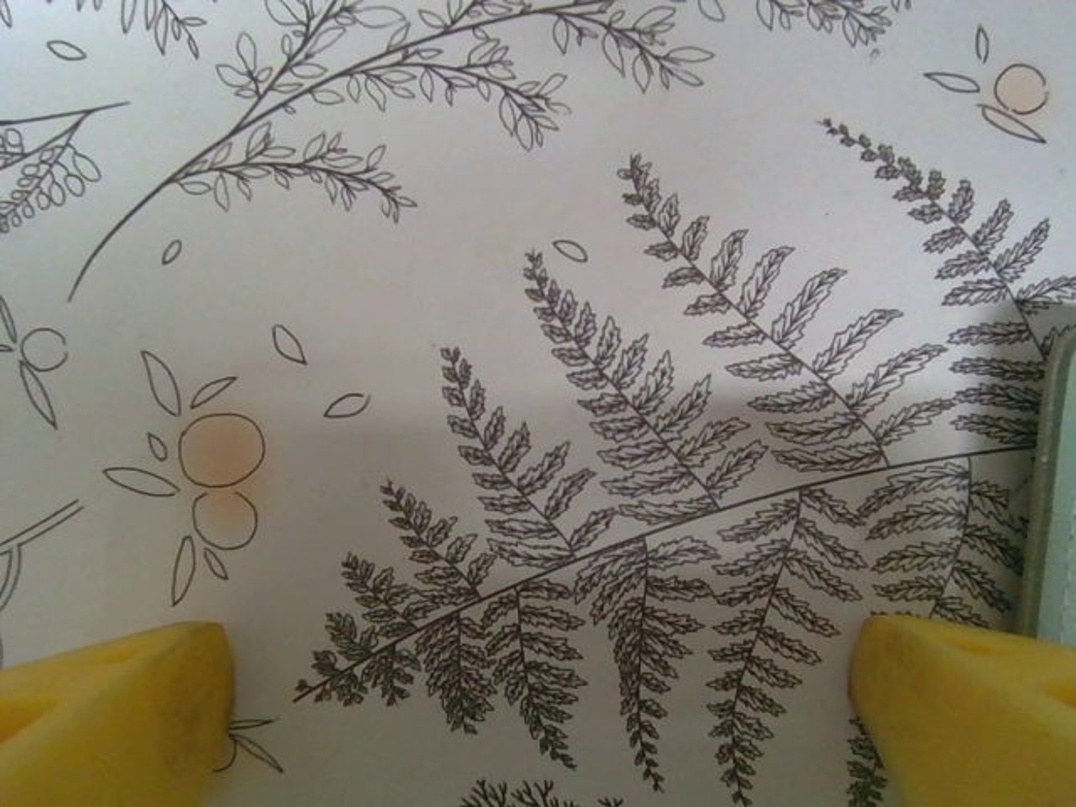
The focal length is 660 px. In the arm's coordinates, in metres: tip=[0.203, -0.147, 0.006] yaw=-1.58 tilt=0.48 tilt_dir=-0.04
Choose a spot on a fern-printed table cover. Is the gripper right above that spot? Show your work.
Fern-printed table cover: pixel (535, 362)
Where the gripper would land: (556, 644)
Offset right in the picture ≈ -0.001 m
Offset up in the picture ≈ 0.040 m
Picture right, in the arm's axes = (cos(yaw), sin(yaw)) = (cos(-1.58), sin(-1.58)) = (-0.009, -1.000)
Picture up, in the arm's axes = (-sin(yaw), cos(yaw)) = (1.000, -0.009)
Move = offset right × picture right + offset up × picture up = -0.001 × (-0.009, -1.000) + 0.040 × (1.000, -0.009) = (0.040, 0.001) m
Goal = tip + move = (0.203, -0.147) + (0.040, 0.001) = (0.243, -0.146) m
Length of the move = √(0.040² + 0.001²) = 0.040 m
Lined up (within 0.02 m)? 0.040 ≥ 0.02, so no
